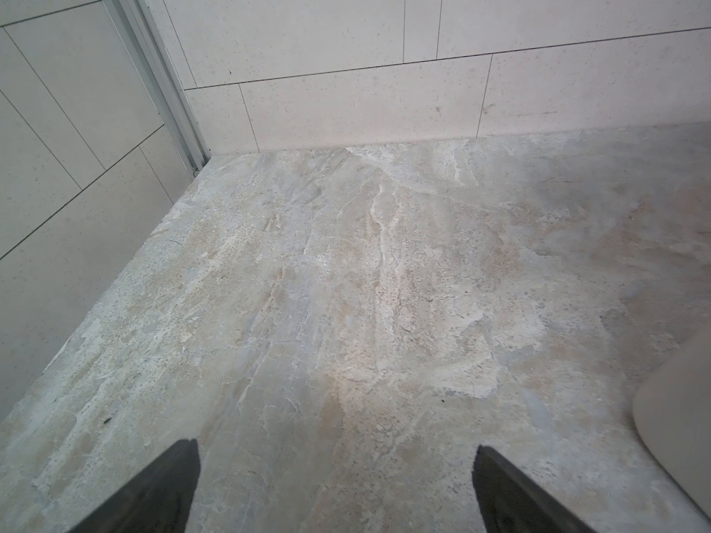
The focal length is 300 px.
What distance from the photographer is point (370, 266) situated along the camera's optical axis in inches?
9.59

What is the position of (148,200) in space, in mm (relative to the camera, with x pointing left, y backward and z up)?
(268, -375, 80)

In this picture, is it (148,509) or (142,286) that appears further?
(142,286)

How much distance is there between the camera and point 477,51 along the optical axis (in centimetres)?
34.7

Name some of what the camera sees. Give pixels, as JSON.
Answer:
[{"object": "storage box", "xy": [710, 415]}]

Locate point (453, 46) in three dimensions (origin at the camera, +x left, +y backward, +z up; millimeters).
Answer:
(-107, -345, 226)

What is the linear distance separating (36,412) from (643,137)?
566mm

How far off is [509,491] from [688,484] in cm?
11.8

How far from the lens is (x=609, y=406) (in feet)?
0.522

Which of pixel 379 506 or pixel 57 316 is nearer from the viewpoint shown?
pixel 379 506

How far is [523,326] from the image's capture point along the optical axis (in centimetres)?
19.6

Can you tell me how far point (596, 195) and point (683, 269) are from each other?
86mm

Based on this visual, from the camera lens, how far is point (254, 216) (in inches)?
12.14

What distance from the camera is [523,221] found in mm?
261

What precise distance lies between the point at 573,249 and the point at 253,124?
1.318ft

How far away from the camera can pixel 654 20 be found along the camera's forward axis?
325mm

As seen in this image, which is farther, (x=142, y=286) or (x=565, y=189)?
(x=565, y=189)

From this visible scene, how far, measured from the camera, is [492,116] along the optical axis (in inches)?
15.14
